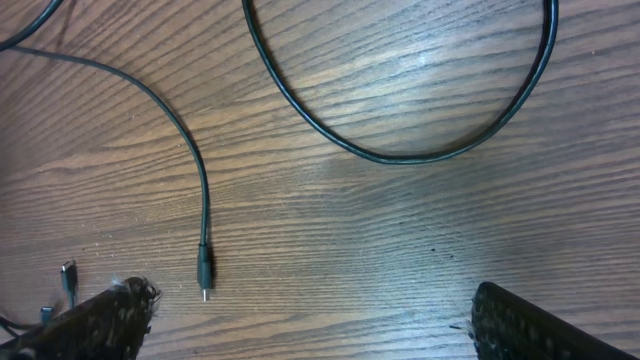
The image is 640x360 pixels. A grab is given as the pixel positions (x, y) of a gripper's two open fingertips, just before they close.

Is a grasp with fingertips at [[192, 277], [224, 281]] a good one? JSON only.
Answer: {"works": true}

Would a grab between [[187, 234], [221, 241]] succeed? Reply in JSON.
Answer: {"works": false, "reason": "slips"}

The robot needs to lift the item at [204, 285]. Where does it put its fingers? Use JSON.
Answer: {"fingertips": [[190, 260], [223, 268]]}

